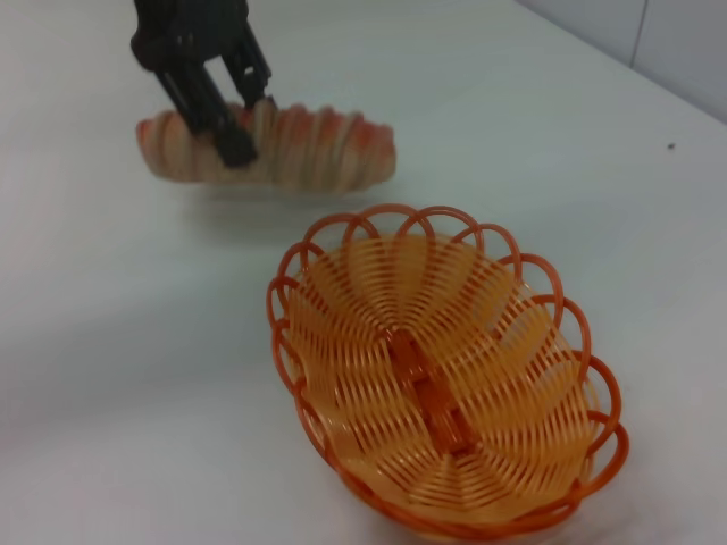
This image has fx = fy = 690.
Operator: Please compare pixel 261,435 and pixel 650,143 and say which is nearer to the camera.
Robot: Pixel 261,435.
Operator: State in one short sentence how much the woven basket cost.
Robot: I can't tell the basket's price from the photo.
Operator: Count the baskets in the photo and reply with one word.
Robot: One
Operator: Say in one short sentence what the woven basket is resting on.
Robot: The basket is on a white surface.
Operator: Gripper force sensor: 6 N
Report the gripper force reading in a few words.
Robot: 6 N
